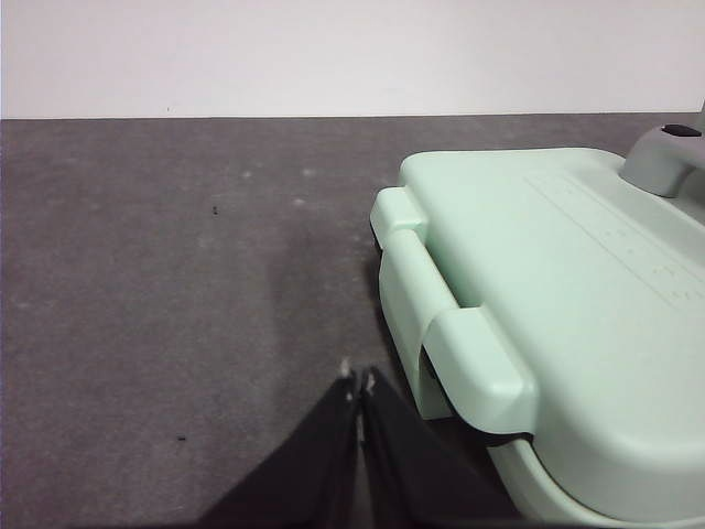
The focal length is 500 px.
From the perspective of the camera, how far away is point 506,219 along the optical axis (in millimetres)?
266

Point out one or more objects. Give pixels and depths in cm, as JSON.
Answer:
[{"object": "flat mint-green griddle cover", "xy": [551, 287], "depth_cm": 21.4}]

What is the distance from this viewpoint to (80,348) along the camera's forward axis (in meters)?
0.29

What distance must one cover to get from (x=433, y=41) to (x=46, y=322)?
571 millimetres

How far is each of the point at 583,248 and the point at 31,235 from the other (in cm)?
39.4

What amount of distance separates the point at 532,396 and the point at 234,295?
0.23m

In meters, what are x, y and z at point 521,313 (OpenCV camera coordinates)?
(0.064, 0.019, 0.200)

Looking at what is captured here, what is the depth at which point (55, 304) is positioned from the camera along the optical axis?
0.33 m

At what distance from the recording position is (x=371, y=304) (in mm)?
344

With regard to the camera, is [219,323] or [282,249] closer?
[219,323]

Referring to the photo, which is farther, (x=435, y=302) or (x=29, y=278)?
(x=29, y=278)

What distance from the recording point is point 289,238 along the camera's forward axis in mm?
411

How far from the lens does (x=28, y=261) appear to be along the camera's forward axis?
362 mm

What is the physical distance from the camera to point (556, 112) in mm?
773

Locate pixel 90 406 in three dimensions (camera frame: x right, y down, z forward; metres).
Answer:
(-0.140, 0.073, 0.262)

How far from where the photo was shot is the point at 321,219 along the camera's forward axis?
1.447ft

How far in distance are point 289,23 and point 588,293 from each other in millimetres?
540
